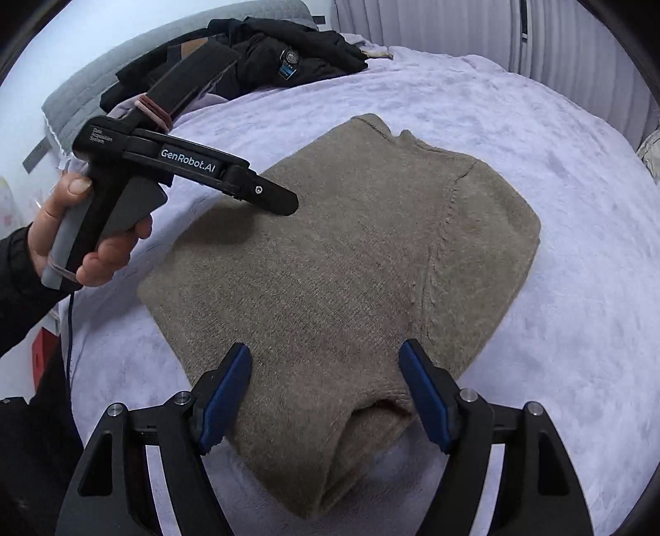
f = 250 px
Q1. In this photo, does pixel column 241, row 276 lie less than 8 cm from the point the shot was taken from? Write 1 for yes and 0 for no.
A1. 0

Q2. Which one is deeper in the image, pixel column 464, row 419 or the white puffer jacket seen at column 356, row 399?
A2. Not visible.

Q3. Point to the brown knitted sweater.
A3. column 342, row 264

